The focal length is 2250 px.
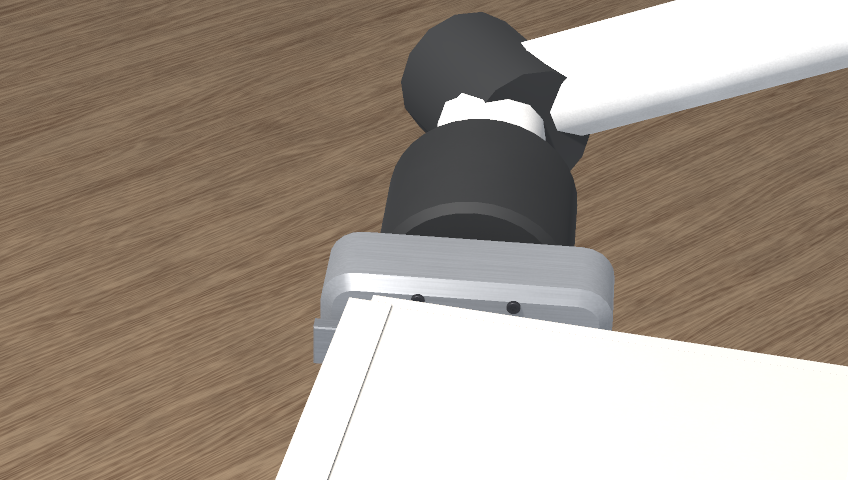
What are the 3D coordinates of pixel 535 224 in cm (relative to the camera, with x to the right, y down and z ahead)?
(4.1, -0.6, 82.0)

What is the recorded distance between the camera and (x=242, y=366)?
8.148ft

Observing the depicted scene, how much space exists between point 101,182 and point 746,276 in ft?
2.68

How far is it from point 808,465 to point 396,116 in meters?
2.64

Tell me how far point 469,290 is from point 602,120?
6.10 inches

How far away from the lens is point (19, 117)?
2989mm

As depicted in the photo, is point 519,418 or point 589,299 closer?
point 519,418

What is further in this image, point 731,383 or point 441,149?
point 441,149

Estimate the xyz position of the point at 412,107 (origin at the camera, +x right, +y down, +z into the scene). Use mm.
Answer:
(-5, -56, 956)

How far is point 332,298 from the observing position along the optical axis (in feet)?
2.63

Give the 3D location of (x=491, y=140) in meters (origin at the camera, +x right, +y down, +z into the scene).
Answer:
(0.026, -0.038, 0.853)

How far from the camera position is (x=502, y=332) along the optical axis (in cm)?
48.6

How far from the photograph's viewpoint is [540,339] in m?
0.48

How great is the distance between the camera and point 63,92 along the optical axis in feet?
10.06

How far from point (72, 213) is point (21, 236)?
85mm

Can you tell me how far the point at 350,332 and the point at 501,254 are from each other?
333 millimetres

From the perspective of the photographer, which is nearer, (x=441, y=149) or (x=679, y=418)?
(x=679, y=418)

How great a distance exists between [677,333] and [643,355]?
2154mm

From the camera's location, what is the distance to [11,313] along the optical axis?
254.5 cm

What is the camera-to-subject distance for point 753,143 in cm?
309.2

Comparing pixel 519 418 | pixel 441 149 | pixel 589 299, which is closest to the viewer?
pixel 519 418

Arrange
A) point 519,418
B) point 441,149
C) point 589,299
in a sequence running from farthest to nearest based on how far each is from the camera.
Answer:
point 441,149 → point 589,299 → point 519,418

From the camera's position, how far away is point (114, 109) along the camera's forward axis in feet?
9.95
